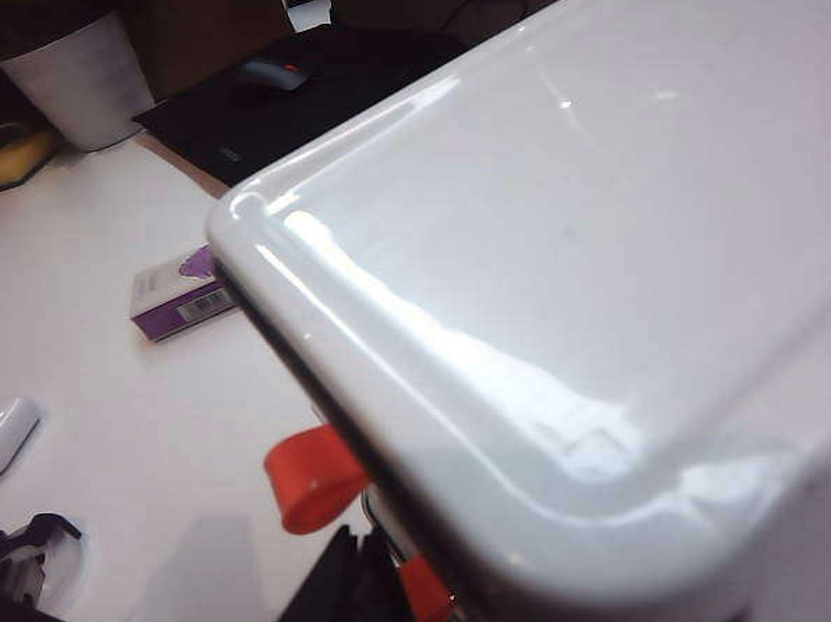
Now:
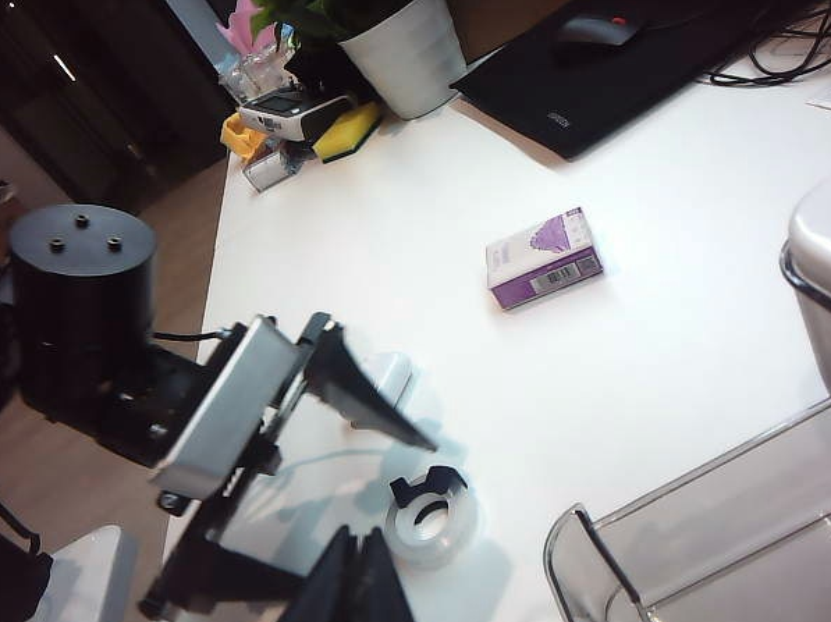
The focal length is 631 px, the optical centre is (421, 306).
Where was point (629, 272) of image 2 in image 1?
hidden
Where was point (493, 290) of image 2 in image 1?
[135, 320]
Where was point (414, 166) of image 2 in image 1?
[84, 198]
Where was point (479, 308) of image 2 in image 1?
[124, 340]
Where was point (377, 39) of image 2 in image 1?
[43, 63]
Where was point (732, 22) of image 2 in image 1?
[384, 78]
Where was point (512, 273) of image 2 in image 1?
[156, 301]
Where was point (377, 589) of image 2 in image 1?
on the gripper
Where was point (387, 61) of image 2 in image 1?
[57, 87]
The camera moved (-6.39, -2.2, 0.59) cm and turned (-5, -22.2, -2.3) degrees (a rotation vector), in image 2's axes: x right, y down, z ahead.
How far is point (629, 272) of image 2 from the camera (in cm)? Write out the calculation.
In image 1: hidden, so can't triangulate
Depth by eye ≈ 40.7 cm
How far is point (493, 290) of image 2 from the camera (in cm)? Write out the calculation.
In image 1: (135, 320)
Lens distortion: small
Corrected for the turn = (135, 320) rotated by (5, 22.2, 2.3) degrees = (397, 260)
Parallax in x = 397 - 493 = -96 px
Pixels from centre = 397 - 421 = -24 px
Depth = (focal length * move right - pixels from centre * move ahead) / parallax = (631 * (-6.39) - (-24) * 0.59) / (-96) = (-4032.09 - (-14.16)) / (-96) = -4017.93 / (-96) = 41.9 cm
